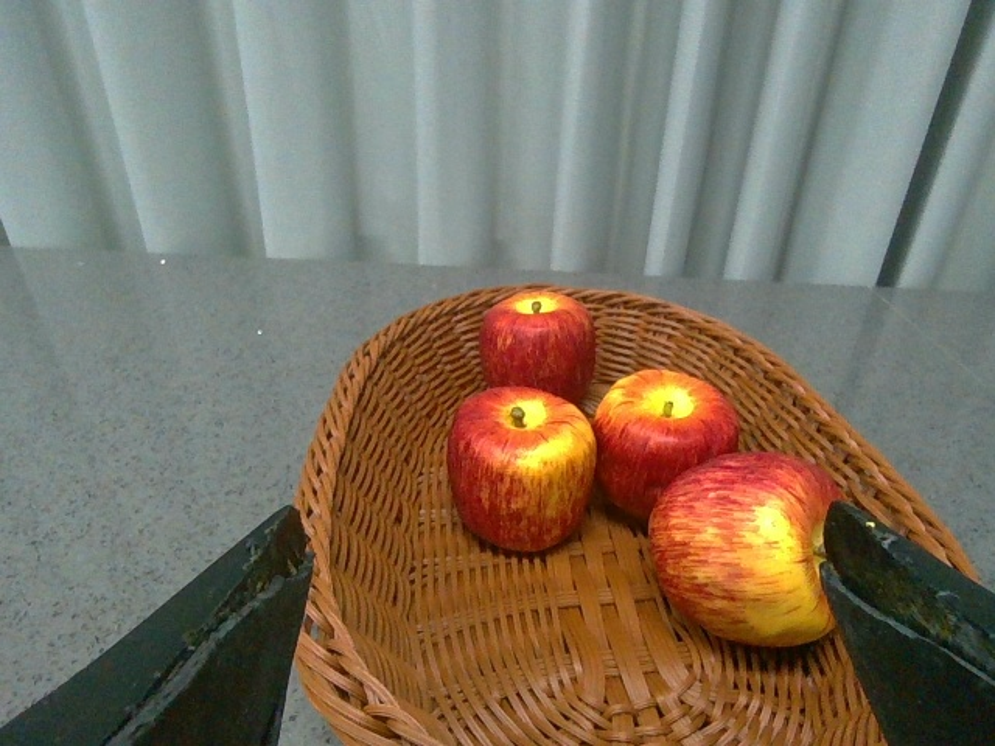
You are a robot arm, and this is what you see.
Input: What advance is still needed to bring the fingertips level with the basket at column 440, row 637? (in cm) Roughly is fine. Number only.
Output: 9
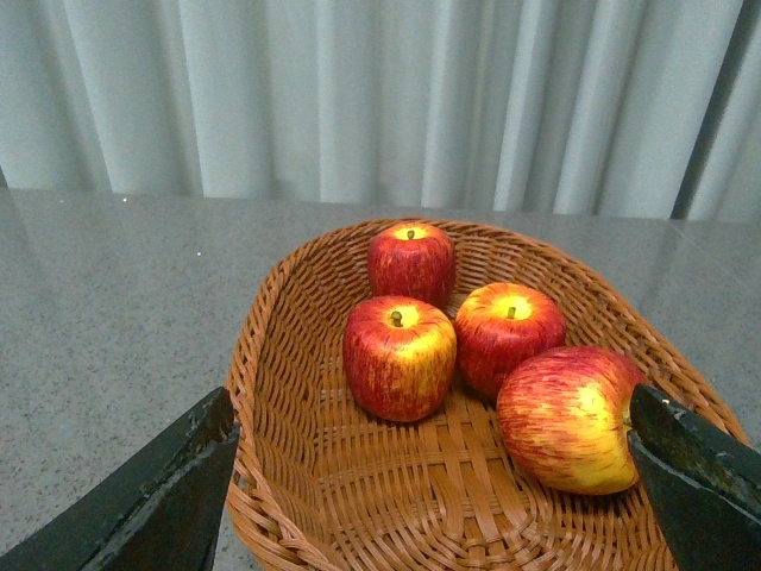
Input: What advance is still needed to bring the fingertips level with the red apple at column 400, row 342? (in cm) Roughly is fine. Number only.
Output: 14
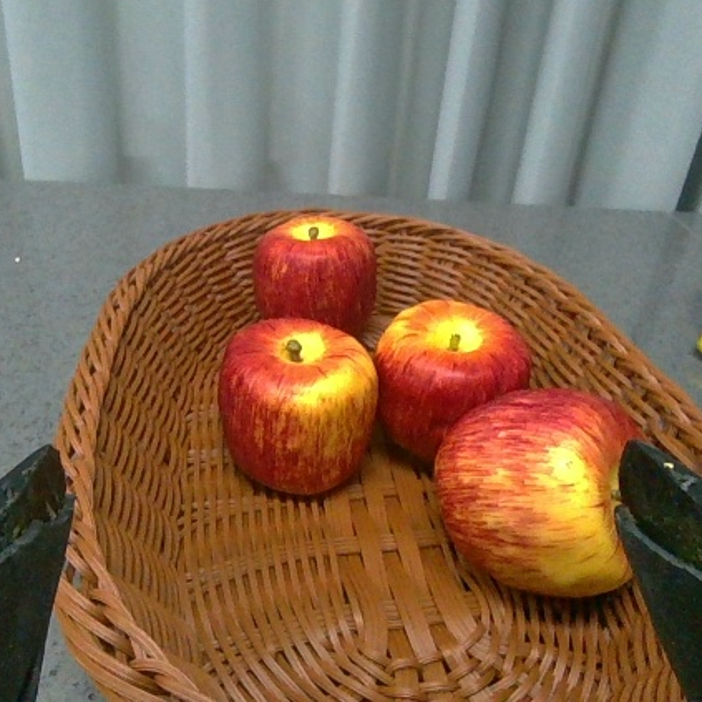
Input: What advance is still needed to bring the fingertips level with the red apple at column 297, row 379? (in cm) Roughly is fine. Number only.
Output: 14
